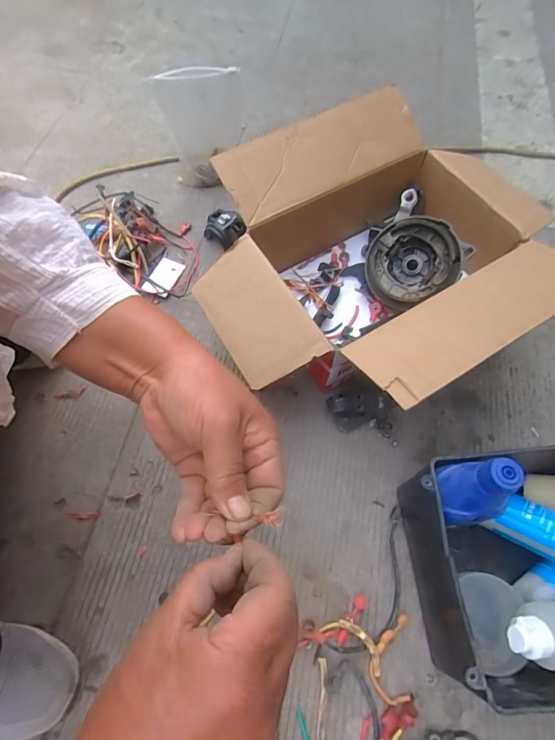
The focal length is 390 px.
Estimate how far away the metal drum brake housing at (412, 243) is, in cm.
55.1
